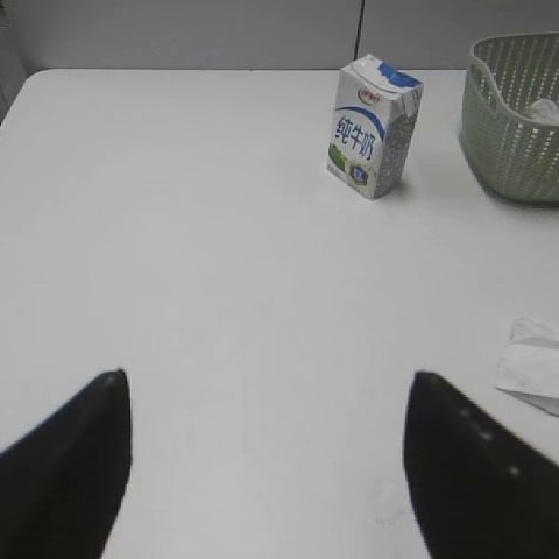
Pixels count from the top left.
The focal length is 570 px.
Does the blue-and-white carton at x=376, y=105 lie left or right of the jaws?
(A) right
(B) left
A
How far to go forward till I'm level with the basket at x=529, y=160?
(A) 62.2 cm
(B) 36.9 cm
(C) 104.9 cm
B
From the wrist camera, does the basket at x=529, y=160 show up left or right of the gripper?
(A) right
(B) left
A
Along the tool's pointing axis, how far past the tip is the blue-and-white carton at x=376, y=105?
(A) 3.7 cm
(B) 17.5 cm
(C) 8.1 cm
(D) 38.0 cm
D
